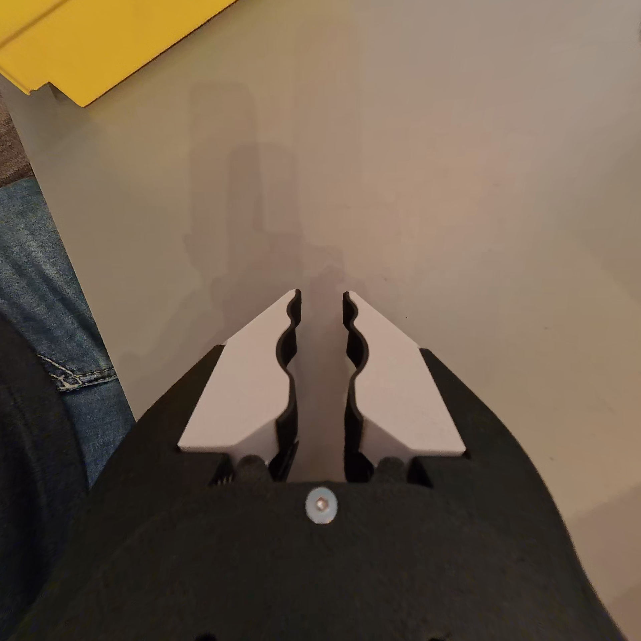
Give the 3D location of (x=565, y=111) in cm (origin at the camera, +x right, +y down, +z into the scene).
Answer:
(15.6, -13.3, 17.1)

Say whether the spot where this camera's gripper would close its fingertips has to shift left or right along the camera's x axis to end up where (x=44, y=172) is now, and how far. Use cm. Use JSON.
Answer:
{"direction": "left", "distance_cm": 22.2}

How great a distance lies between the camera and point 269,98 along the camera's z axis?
20.2 cm

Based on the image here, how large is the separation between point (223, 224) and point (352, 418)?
0.169 meters

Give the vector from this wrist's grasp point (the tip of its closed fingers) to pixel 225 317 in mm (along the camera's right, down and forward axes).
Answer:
(-63, 13, 26)

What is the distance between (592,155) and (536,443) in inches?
6.91

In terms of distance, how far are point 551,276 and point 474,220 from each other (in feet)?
0.178

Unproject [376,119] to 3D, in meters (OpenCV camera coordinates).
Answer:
(0.039, -0.140, 0.188)

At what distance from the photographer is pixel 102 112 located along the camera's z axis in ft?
0.720

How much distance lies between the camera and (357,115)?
0.623 ft

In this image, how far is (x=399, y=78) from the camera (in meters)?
0.190

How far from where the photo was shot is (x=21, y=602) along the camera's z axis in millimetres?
155

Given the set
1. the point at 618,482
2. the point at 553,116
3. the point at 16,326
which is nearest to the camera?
the point at 618,482

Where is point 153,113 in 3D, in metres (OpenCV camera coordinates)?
(-0.133, -0.164, 0.213)

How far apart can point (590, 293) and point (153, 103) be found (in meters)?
0.332

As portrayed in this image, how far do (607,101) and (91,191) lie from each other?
1.182 feet

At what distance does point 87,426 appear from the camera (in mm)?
197

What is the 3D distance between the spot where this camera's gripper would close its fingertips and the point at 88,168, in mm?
219

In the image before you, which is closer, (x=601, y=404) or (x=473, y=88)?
(x=601, y=404)

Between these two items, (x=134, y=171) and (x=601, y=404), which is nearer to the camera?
(x=601, y=404)

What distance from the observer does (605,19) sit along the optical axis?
177 millimetres

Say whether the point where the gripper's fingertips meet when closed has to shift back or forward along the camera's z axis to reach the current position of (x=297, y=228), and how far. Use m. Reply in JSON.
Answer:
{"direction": "forward", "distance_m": 0.029}

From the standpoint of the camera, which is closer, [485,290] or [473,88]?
[485,290]

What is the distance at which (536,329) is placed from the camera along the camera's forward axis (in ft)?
0.501

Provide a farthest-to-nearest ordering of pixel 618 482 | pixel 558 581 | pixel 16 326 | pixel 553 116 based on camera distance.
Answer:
pixel 16 326
pixel 553 116
pixel 618 482
pixel 558 581

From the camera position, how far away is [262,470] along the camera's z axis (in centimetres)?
5.8

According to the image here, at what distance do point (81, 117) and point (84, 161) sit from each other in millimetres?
42
